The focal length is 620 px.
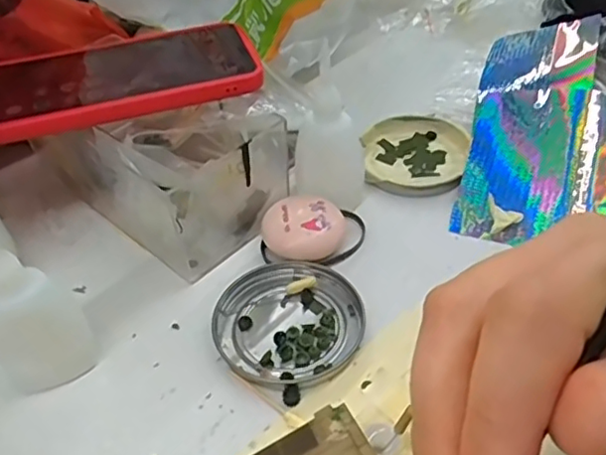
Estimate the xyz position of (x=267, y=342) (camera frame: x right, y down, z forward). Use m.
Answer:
(-0.018, 0.060, 0.323)

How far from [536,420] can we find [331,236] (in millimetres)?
245

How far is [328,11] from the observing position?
1.570 feet

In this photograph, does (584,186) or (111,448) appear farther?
(584,186)

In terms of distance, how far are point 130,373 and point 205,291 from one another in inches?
2.42

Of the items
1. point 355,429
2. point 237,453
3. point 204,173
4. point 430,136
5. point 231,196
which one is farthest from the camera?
point 430,136

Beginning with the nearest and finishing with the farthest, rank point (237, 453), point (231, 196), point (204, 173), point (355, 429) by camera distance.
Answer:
point (355, 429), point (237, 453), point (204, 173), point (231, 196)

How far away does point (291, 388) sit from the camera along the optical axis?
300 mm

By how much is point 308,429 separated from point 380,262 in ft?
0.584

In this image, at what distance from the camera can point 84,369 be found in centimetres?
31.9

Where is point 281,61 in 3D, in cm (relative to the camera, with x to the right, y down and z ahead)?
(-1.6, -12.5, 46.1)

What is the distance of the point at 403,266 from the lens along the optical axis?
0.361 meters

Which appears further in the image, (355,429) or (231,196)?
(231,196)

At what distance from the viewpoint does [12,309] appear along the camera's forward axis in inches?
11.00

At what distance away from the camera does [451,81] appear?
50.2cm

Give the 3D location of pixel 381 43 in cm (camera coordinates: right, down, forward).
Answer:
(7.3, -17.0, 56.9)

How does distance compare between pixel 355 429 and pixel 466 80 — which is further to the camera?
pixel 466 80

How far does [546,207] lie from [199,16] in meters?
0.272

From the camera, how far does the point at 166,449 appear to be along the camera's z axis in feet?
0.942

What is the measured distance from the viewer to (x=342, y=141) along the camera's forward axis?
1.204ft

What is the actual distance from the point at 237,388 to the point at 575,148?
0.844 feet

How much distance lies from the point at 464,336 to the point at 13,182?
37.7 centimetres

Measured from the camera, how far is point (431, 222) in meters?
0.388
